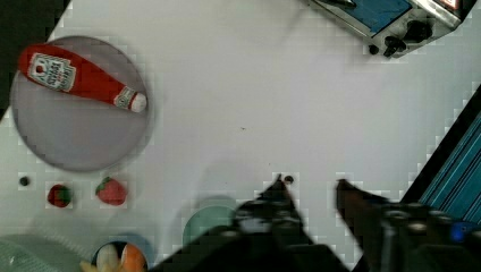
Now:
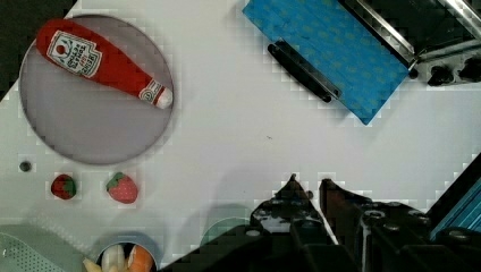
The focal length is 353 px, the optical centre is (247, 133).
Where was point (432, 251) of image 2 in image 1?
on the gripper
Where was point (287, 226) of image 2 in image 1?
on the gripper
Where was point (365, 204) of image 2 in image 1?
on the gripper
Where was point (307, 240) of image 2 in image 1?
on the gripper
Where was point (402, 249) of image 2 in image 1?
on the gripper
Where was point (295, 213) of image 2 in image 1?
on the gripper
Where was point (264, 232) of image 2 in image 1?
on the gripper
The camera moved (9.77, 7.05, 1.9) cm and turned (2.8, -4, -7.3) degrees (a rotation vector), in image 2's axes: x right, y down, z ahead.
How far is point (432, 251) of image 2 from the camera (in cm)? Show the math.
In image 1: it moves with the camera, so can't triangulate
Estimated depth ~ 9.0 cm
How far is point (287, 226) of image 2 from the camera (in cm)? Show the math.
In image 1: it moves with the camera, so can't triangulate
Estimated depth ~ 11.3 cm
